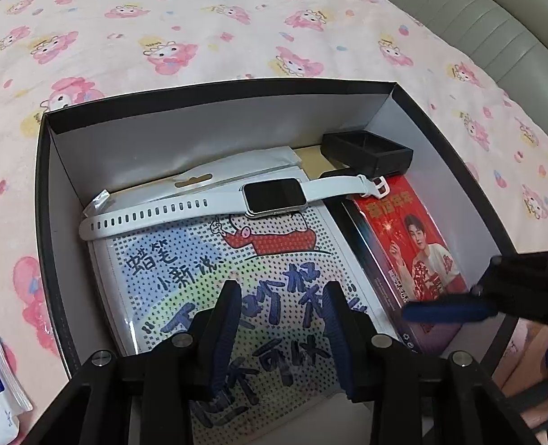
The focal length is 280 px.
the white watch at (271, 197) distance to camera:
0.186 meters
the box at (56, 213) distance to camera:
0.103 meters
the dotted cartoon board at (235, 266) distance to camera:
0.168 meters
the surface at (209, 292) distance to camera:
0.157 meters
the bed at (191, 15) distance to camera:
0.368 meters
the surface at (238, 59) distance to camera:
0.328 meters
